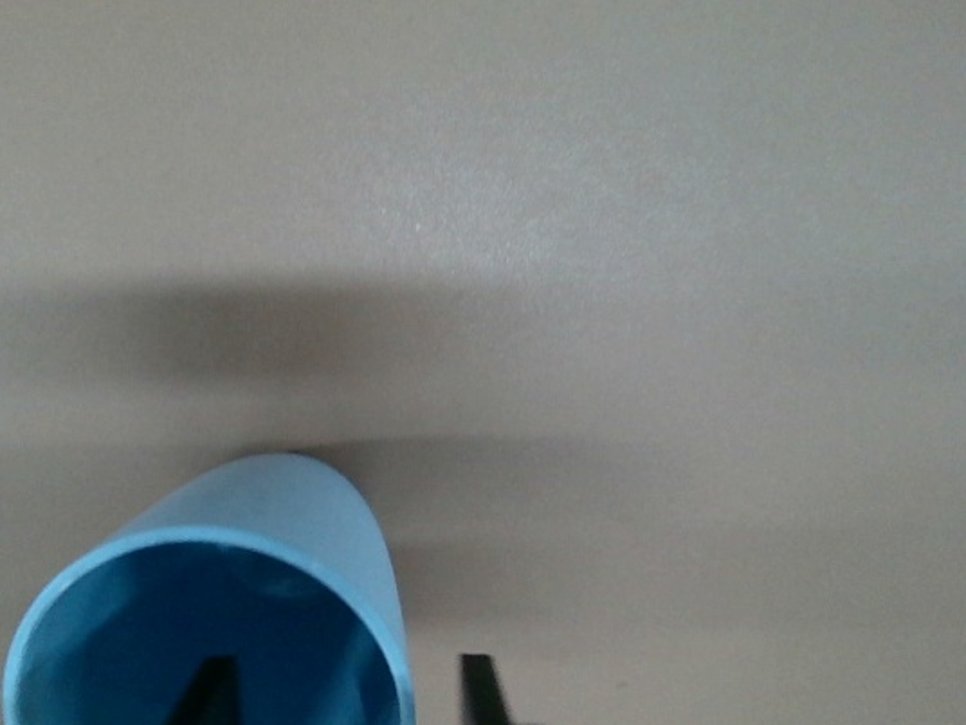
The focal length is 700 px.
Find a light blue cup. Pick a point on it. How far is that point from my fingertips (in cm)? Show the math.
Where the fingertips would meet: pixel (347, 689), depth ≈ 16.4 cm
Light blue cup: pixel (103, 671), depth ≈ 16.2 cm
Forward = object depth - fingertip depth = 16.2 - 16.4 = -0.2 cm
Right of the fingertips ≈ -5.7 cm
Down from the fingertips ≈ -0.5 cm
Total distance = sqrt(forward^2 + right^2 + down^2) = sqrt((-0.2)^2 + (-5.7)^2 + (-0.5)^2) = 5.7 cm
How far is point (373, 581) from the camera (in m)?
0.148
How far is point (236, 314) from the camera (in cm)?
21.4
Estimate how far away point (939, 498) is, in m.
0.225
